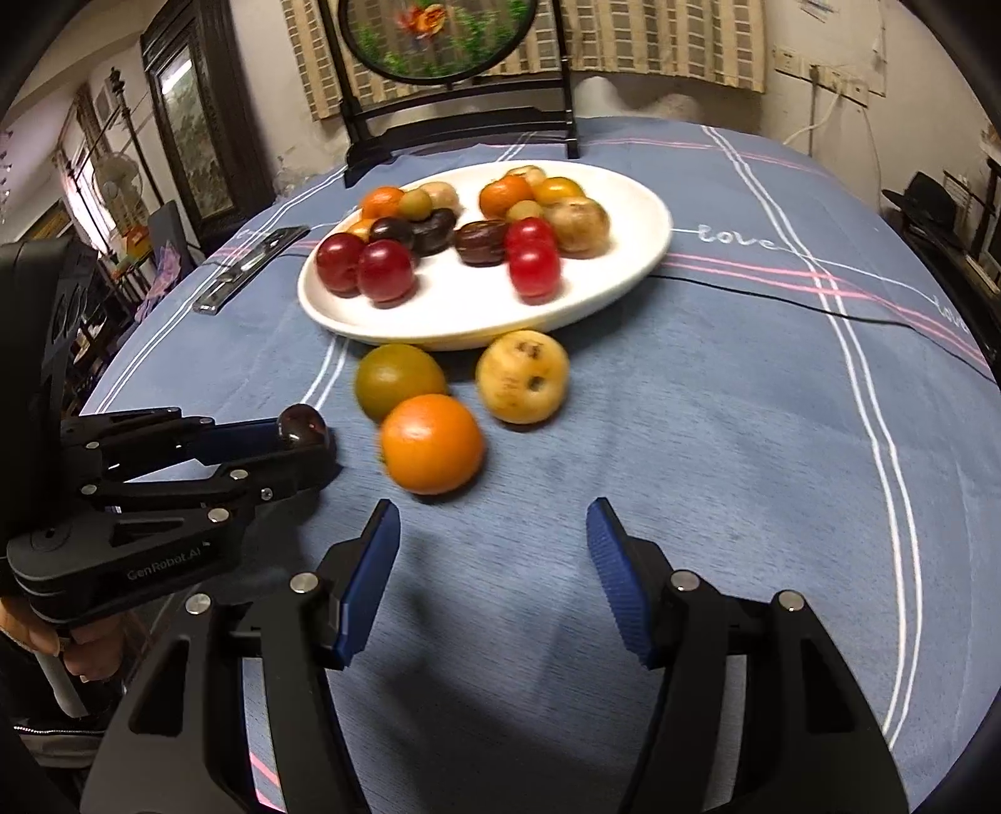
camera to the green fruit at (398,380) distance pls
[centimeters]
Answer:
It's 15.4 cm away.
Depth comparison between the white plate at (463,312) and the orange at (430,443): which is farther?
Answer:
The white plate lies farther out.
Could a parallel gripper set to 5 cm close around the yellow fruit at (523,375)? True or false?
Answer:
True
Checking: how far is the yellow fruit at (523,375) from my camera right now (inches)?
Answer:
Roughly 5.7 in.
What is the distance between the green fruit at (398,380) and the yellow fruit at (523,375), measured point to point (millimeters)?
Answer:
It's about 51 mm.
